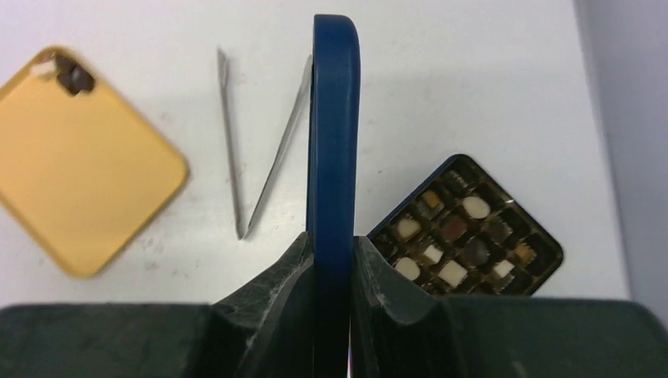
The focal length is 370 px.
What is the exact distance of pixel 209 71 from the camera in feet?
1.808

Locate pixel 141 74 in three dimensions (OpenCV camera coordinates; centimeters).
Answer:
(-28.9, -17.3, 55.6)

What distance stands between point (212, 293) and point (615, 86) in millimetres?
638

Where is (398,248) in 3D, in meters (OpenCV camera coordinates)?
(0.083, 0.077, 0.469)

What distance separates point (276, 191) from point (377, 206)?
14.2 centimetres

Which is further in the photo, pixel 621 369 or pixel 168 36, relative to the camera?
pixel 168 36

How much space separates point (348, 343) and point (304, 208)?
40.4 cm

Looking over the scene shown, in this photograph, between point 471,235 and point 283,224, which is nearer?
point 471,235

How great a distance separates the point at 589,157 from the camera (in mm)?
503

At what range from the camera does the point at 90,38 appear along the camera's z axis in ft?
1.869

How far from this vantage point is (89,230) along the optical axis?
0.519 m

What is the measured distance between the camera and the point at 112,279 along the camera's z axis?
50.8 cm

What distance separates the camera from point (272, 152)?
52.6 cm

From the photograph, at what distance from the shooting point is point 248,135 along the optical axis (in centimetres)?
53.2

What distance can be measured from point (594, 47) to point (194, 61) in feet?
1.968

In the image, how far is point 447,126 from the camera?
52.0 cm

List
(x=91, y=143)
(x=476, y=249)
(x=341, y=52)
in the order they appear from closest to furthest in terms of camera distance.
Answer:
(x=341, y=52) → (x=476, y=249) → (x=91, y=143)

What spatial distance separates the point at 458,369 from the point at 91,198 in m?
0.612

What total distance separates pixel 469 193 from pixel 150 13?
21.46 inches

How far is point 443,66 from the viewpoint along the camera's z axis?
0.535 m

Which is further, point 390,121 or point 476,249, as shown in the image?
point 390,121

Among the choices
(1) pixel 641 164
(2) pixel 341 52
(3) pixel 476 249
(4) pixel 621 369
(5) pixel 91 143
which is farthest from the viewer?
(5) pixel 91 143

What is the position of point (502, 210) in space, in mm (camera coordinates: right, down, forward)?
(210, 27, 452)
